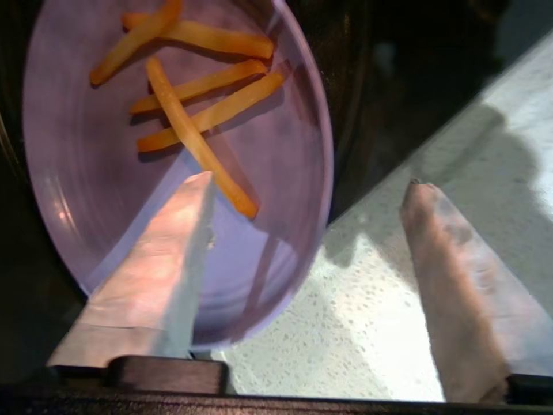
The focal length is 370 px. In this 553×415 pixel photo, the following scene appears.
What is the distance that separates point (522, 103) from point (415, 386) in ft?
0.540

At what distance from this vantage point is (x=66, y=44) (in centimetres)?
18.1

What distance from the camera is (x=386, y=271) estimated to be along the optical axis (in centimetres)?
21.3

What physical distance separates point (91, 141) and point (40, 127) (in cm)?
2.5

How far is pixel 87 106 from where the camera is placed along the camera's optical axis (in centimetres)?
19.7

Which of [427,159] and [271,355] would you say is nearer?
[427,159]

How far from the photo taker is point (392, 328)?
0.715ft

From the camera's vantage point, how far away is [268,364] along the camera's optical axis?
268 millimetres

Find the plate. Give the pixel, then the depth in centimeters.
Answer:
(75, 161), 20.1 centimeters

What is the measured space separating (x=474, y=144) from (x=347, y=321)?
0.125 metres

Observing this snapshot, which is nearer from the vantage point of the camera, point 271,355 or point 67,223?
point 67,223

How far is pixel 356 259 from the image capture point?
219 millimetres

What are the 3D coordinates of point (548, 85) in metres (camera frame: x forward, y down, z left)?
(0.160, -0.053, -0.118)

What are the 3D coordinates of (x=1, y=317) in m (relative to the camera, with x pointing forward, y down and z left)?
(0.251, 0.076, 0.190)

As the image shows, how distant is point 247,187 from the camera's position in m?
0.167

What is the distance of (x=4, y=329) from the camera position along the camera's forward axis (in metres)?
0.250

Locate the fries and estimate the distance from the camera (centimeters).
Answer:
[191, 127], 17.0 centimeters

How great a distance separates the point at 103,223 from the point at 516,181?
21.1 centimetres

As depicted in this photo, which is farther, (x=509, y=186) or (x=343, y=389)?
(x=343, y=389)
